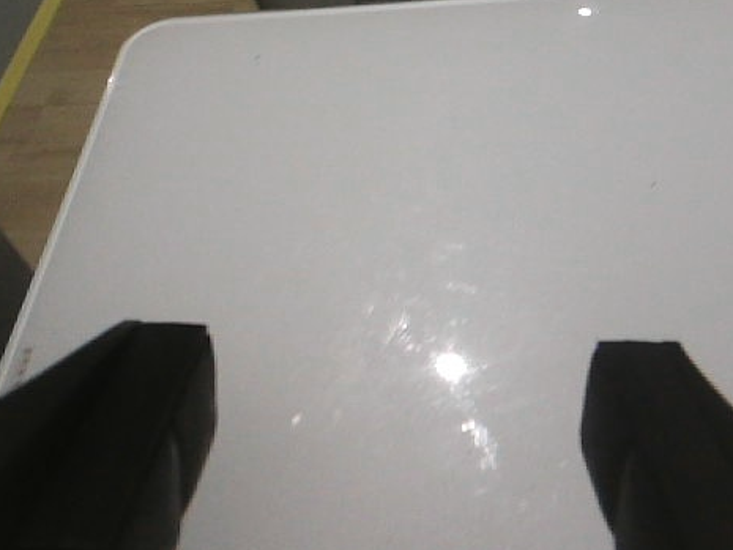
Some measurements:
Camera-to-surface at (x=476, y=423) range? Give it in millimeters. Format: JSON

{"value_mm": 494}

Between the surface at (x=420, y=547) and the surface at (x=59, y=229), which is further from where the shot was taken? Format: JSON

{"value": "surface at (x=59, y=229)"}

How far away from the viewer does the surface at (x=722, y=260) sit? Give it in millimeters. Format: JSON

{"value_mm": 528}

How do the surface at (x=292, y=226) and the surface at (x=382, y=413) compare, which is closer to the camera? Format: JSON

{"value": "surface at (x=382, y=413)"}

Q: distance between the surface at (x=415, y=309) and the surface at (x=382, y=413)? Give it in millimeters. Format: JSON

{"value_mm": 79}

